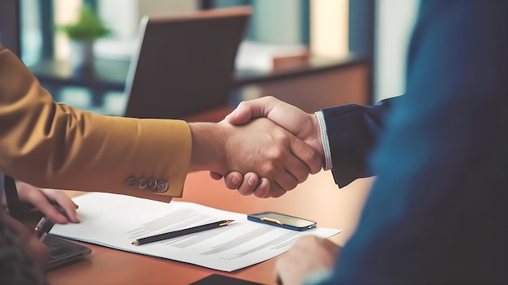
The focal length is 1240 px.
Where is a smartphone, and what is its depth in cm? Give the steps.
Position in the image: (282, 221)
Opposite edges: (247, 215), (315, 226)
Apparent size = sqrt((315 - 247)^2 + (226 - 215)^2) = 69 px
Real size ≈ 8.6 cm
Depth = focal length * real size / apparent size = 1240 * 8.6 / 69 = 154.6 cm
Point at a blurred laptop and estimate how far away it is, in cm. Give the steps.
Position in the image: (184, 62)
Opposite edges: (124, 114), (249, 9)
Apparent size = sqrt((249 - 124)^2 + (114 - 9)^2) = 163 px
Real size ≈ 32.8 cm
Depth = focal length * real size / apparent size = 1240 * 32.8 / 163 = 249.5 cm
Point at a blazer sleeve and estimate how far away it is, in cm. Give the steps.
Position in the image: (354, 137)
Opposite edges: (338, 186), (364, 105)
Apparent size = sqrt((364 - 338)^2 + (186 - 105)^2) = 85 px
Real size ≈ 11.4 cm
Depth = focal length * real size / apparent size = 1240 * 11.4 / 85 = 166.3 cm
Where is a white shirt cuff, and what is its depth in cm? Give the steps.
Position in the image: (325, 140)
Opposite edges: (319, 110), (329, 169)
Apparent size = sqrt((329 - 319)^2 + (169 - 110)^2) = 60 px
Real size ≈ 8.1 cm
Depth = focal length * real size / apparent size = 1240 * 8.1 / 60 = 167.4 cm
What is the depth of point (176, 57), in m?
2.421
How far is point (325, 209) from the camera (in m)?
1.621
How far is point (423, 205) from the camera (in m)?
1.080
